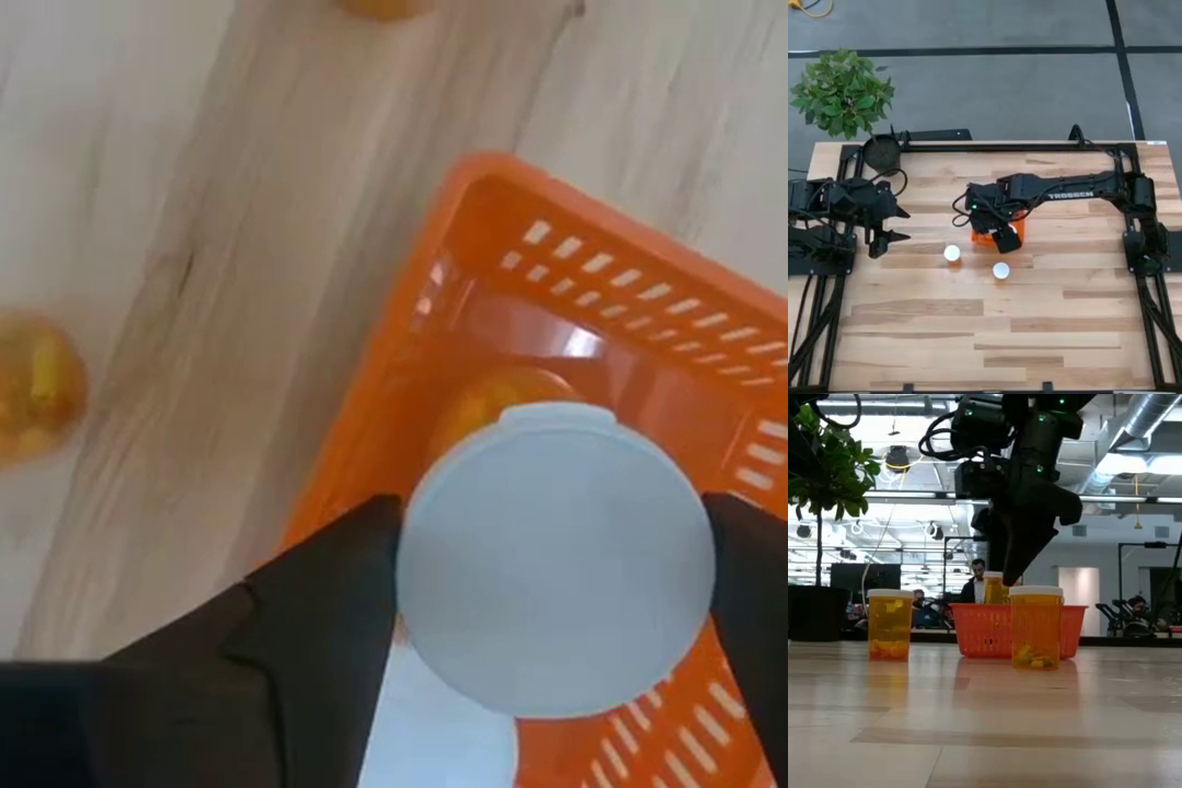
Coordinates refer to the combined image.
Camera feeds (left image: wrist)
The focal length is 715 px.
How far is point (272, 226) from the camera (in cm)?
18.0
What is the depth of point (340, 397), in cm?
18.6
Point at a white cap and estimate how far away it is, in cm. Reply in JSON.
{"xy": [552, 563], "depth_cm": 9.8}
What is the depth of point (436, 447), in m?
0.181
